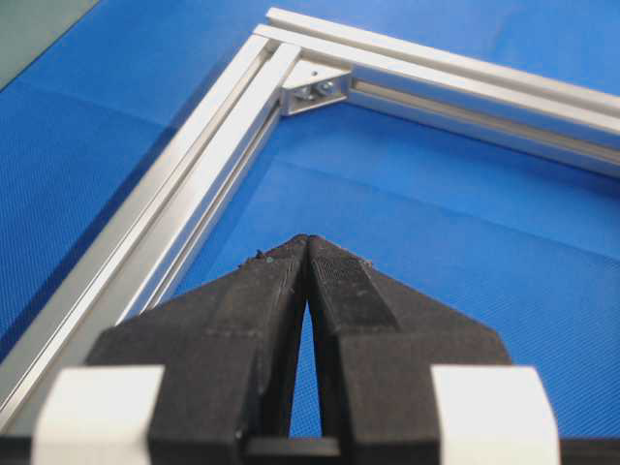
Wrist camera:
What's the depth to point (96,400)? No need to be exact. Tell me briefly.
Point (96,400) sits 0.07 meters from the camera.

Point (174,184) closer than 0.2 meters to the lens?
No

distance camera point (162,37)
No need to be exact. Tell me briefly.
Along the camera's viewing axis, point (162,37) is 0.38 meters out.

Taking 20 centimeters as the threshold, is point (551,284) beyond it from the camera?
Yes

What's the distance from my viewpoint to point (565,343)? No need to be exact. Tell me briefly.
Looking through the camera, point (565,343) is about 0.26 meters away.

